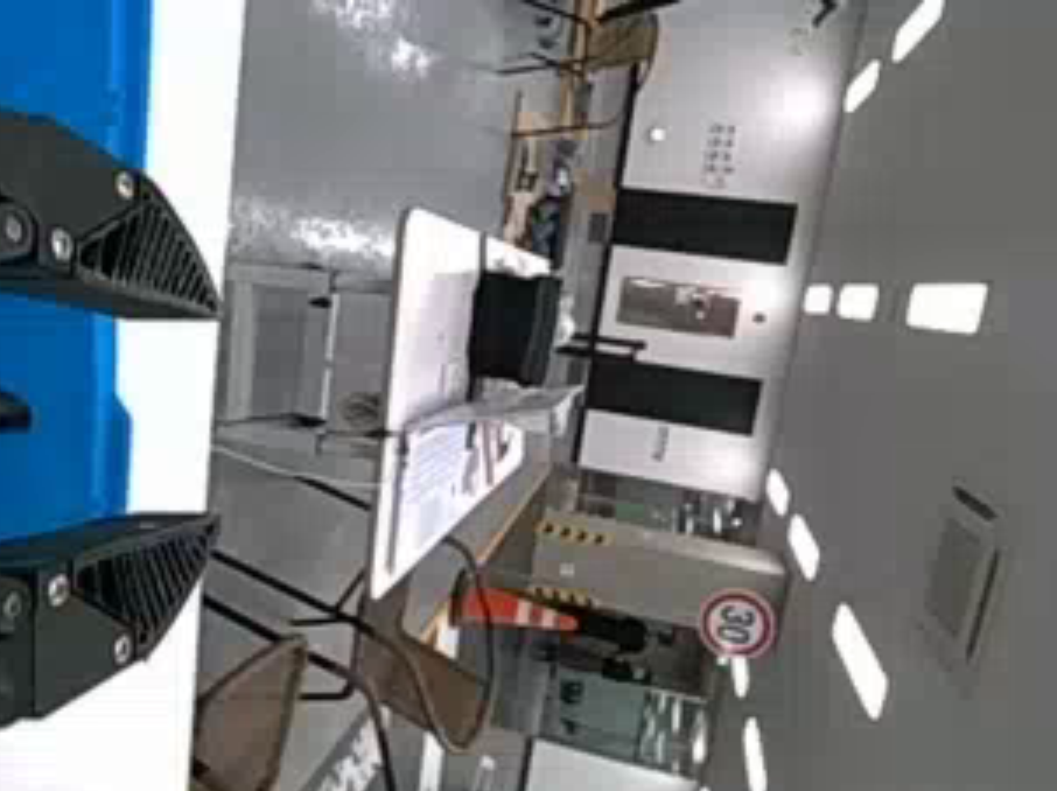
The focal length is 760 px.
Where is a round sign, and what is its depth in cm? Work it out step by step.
Position in the image: (736, 617)
Opposite edges: (701, 623), (775, 623)
Size in pixels = 775 - 701 = 74 px
Physical size ≈ 46.7 cm
Depth = focal length · physical size / size in pixels = 760 · 46.7 / 74 = 479.6 cm
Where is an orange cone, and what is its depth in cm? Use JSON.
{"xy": [516, 610], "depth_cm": 498.8}
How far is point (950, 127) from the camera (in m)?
4.952
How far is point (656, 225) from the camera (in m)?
8.852
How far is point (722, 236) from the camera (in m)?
8.696
